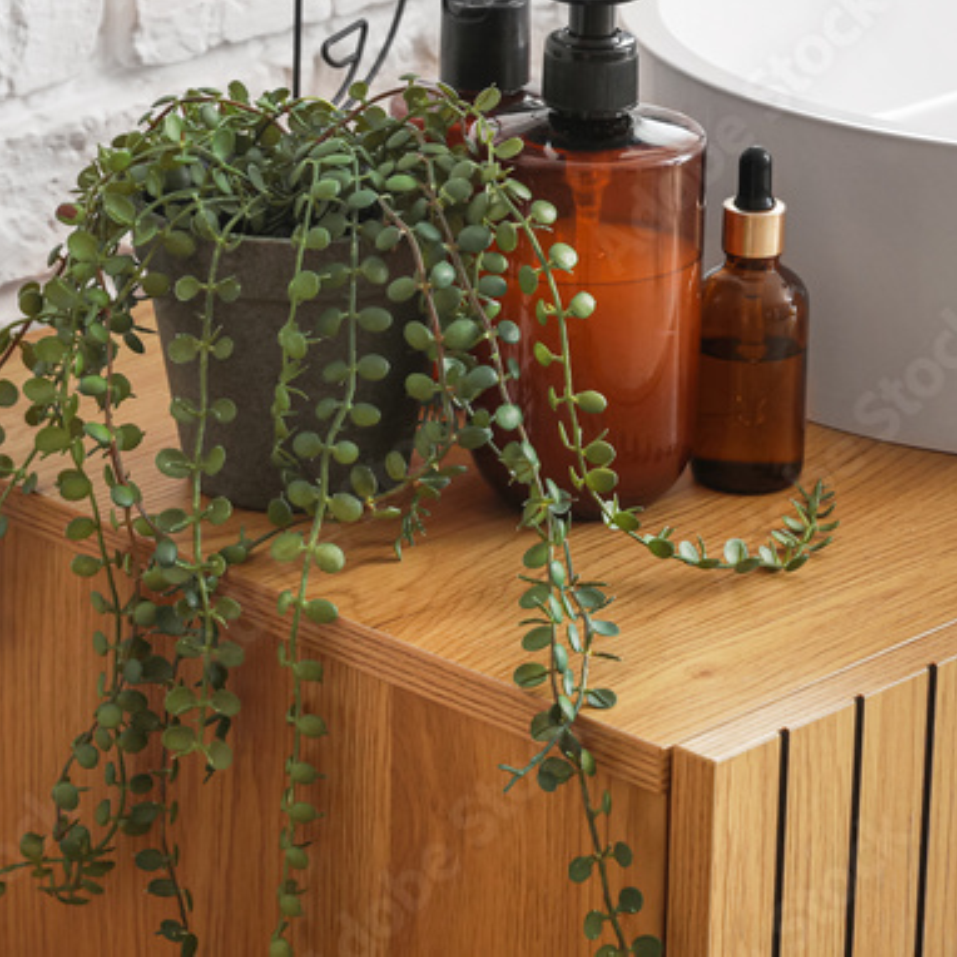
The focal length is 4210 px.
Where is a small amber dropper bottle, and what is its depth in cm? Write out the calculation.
Pixel: (752, 349)
Edges: (747, 492), (755, 146)
Span in pixels = sqrt((755 - 747)**2 + (492 - 146)**2) = 346 px
Real span ~ 11.0 cm
Distance = focal length * real span / span in pixels = 4210 * 11.0 / 346 = 133.8 cm
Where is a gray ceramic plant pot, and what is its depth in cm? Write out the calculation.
Pixel: (264, 372)
Edges: (164, 269), (389, 477)
Span in pixels = sqrt((389 - 164)**2 + (477 - 269)**2) = 306 px
Real span ~ 9.4 cm
Distance = focal length * real span / span in pixels = 4210 * 9.4 / 306 = 129.3 cm
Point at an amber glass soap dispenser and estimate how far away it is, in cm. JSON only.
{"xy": [612, 246], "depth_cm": 130.9}
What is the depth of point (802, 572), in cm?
131.2
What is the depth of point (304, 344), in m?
1.262
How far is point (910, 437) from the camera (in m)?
1.398
